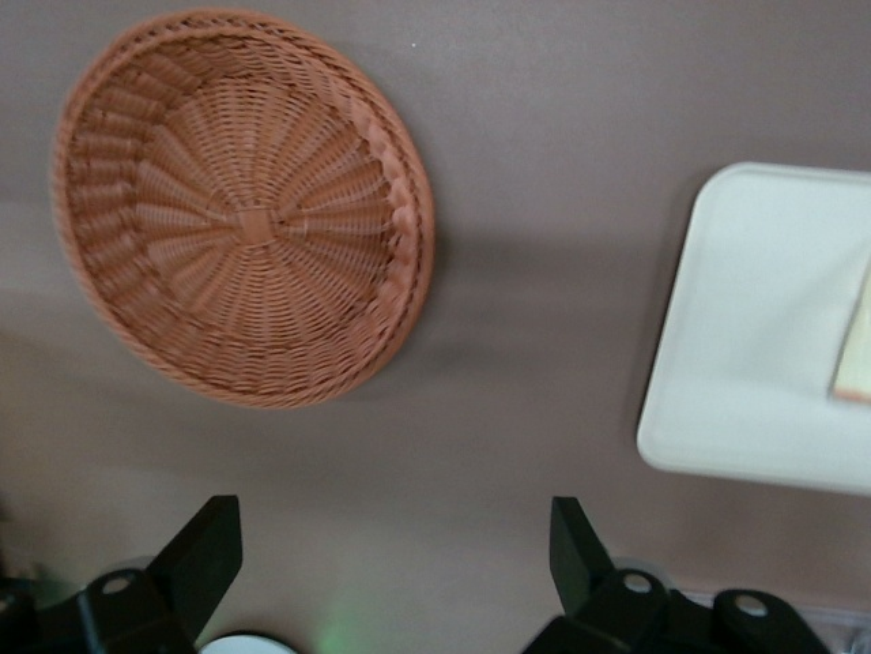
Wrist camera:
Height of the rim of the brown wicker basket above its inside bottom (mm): 44 mm
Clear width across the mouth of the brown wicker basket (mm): 275 mm
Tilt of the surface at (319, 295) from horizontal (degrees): 5 degrees
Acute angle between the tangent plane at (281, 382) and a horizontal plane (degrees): 45 degrees
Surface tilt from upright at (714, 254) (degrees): 90 degrees
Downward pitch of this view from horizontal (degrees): 70 degrees
